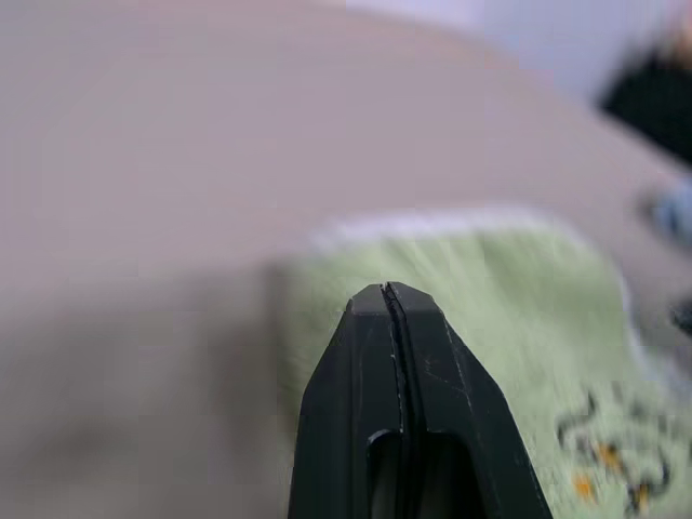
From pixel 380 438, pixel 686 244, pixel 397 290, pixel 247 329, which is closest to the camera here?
pixel 380 438

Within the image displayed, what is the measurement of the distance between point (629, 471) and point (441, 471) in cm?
12.8

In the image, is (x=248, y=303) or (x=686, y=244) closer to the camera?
(x=248, y=303)

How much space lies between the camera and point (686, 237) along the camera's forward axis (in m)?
0.36

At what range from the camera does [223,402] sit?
0.14 metres

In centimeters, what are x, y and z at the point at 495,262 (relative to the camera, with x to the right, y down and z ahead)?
(6.2, 0.0, 17.6)

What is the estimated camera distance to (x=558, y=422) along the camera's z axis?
0.14 m

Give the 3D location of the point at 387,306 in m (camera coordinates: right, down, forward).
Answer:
(0.008, 0.008, 0.080)

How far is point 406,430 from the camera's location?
0.06 metres

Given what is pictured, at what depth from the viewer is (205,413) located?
131mm

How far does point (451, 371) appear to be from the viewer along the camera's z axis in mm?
67

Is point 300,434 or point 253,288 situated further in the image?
point 253,288

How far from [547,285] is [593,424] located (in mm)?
55

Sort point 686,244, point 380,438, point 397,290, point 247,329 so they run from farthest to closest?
1. point 686,244
2. point 247,329
3. point 397,290
4. point 380,438

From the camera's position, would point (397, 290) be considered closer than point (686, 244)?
Yes

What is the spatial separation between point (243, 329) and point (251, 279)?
2.6cm

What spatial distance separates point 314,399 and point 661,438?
0.552 ft

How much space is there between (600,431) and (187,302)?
157mm

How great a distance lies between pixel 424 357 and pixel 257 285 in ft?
0.38

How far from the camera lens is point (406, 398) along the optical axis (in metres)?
0.06

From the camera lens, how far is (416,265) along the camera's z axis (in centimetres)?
15.6

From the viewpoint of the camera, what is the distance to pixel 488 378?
6.7cm

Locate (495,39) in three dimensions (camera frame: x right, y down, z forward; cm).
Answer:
(30.1, -44.8, 84.9)
